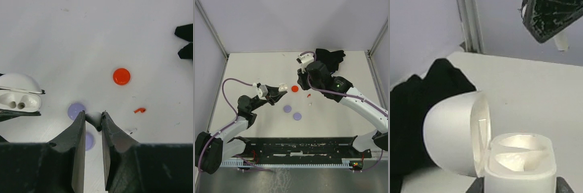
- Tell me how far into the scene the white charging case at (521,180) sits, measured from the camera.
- 9.5 centimeters.
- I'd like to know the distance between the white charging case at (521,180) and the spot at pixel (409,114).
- 48.6 centimeters.
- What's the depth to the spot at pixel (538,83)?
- 76.0 centimeters.
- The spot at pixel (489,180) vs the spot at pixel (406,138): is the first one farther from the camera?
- No.
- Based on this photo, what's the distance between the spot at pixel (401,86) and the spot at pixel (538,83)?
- 26.9 centimeters.
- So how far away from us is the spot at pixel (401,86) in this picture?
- 63.3 centimeters.
